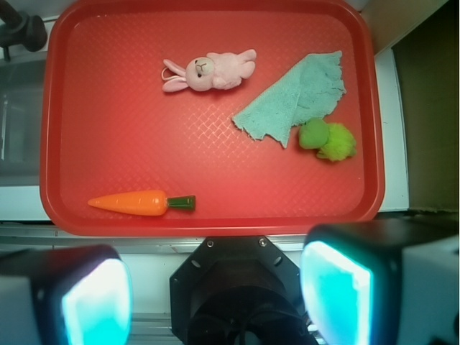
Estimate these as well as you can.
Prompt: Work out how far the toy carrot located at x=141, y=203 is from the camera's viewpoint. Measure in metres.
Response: About 0.263 m.

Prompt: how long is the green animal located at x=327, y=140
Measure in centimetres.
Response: About 6.8 cm.

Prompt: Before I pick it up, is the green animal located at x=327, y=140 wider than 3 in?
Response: No.

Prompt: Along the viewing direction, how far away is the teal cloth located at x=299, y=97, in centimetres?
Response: About 29.1 cm.

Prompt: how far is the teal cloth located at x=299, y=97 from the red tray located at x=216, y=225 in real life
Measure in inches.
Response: About 7.3 in.

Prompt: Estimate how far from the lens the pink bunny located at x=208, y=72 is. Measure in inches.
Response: About 10.3 in.

